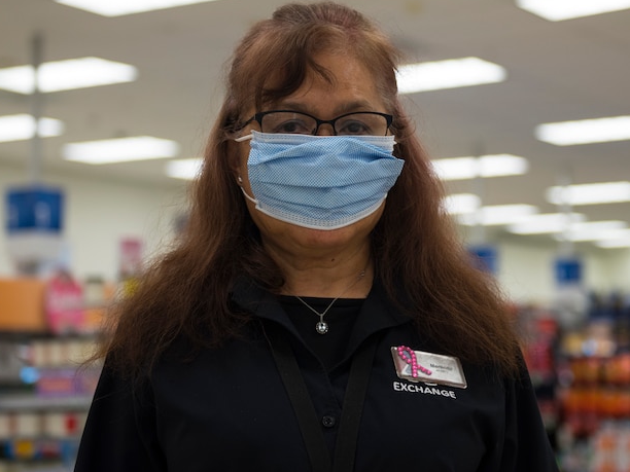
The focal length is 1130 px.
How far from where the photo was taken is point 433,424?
164 centimetres

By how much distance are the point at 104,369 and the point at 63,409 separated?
20.7 feet

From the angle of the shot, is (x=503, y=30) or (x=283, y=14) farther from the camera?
(x=503, y=30)

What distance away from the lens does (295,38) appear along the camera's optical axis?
175 centimetres

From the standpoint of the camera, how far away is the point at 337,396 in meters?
1.66

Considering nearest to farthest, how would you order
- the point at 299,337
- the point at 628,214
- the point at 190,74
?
the point at 299,337
the point at 190,74
the point at 628,214

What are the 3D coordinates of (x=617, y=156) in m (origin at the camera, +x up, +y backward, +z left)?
(1.11, -15.90, -4.25)

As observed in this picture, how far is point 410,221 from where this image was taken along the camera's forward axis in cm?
193

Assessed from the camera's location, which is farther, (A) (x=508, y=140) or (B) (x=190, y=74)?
(A) (x=508, y=140)

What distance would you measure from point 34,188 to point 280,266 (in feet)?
30.1

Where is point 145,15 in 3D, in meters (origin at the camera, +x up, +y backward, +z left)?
(1.78, -9.16, 1.37)

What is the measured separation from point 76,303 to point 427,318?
7.07 m

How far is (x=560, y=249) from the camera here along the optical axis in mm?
29429

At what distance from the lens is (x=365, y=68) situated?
1770 millimetres

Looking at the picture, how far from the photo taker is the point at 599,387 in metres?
14.0

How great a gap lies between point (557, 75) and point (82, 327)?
554cm

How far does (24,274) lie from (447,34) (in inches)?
175

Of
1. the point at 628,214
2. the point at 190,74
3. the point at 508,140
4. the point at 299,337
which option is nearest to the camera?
the point at 299,337

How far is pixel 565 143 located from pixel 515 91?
127 inches

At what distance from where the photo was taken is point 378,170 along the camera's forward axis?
1.76m

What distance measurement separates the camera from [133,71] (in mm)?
11251

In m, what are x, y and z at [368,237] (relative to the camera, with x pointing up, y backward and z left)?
(0.00, -1.90, -0.09)

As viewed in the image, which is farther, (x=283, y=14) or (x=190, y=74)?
(x=190, y=74)
